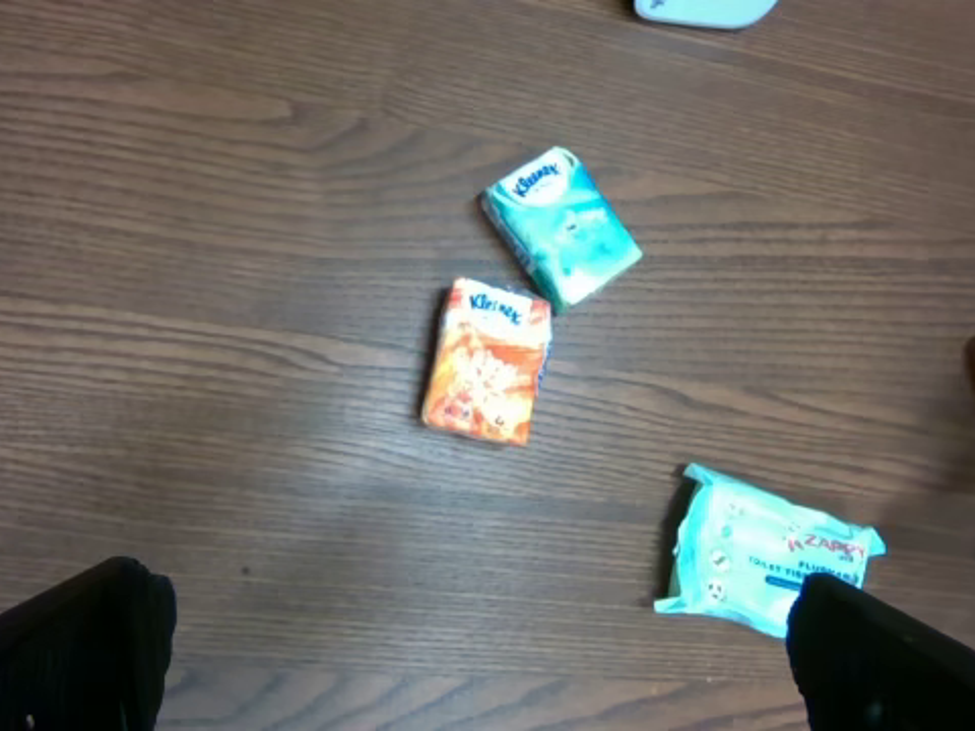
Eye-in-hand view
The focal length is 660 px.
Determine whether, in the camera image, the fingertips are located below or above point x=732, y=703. above
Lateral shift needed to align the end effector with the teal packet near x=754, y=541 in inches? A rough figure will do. 6 right
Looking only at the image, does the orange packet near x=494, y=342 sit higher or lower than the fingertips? higher
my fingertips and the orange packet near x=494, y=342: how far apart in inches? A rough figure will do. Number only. 9
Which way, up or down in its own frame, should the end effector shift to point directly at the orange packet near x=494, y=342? down
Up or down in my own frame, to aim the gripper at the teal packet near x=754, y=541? down
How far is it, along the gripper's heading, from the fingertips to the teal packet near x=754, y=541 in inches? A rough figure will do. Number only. 8
